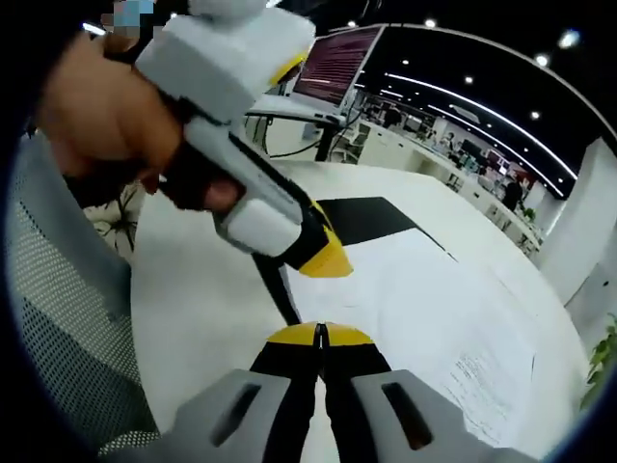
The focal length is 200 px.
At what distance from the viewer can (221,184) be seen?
0.230 feet

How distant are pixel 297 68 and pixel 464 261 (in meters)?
0.409

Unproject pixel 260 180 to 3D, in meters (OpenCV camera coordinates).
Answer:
(-0.024, -0.024, 0.082)

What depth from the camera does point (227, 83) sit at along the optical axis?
0.172 ft

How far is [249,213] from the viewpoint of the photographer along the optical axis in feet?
0.252

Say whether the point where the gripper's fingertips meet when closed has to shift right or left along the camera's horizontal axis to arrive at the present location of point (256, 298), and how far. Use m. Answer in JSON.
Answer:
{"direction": "left", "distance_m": 0.057}

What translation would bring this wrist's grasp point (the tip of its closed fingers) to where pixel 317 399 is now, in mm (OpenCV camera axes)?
(-3, 55, -14)

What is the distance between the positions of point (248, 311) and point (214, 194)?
118 millimetres

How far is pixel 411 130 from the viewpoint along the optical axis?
4.645 meters

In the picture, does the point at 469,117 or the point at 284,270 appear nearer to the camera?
the point at 284,270

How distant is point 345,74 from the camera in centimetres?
32.2

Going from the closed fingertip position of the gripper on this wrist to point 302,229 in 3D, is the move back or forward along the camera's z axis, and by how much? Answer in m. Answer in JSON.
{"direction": "back", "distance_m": 0.025}

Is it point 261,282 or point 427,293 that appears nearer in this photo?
point 261,282

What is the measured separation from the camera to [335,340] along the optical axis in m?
0.084

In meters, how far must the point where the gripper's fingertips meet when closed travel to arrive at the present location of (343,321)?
0.045

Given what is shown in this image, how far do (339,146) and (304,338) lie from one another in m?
3.473

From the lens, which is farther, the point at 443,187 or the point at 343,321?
the point at 443,187

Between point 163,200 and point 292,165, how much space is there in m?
0.290

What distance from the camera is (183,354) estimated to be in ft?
0.353

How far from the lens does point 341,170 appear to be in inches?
19.93

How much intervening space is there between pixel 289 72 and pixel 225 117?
0.045 m

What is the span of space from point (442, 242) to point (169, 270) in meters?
0.442

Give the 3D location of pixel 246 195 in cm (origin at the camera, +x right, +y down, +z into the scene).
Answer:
(-2.8, -1.6, 7.5)

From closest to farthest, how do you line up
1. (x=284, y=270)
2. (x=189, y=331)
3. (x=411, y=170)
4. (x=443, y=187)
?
(x=189, y=331) < (x=284, y=270) < (x=443, y=187) < (x=411, y=170)

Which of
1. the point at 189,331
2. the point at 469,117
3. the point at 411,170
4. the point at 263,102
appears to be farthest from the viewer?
the point at 469,117

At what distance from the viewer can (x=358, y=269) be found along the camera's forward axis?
0.225 m

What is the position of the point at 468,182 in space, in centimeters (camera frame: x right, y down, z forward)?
(167.2, -59.2, 174.5)
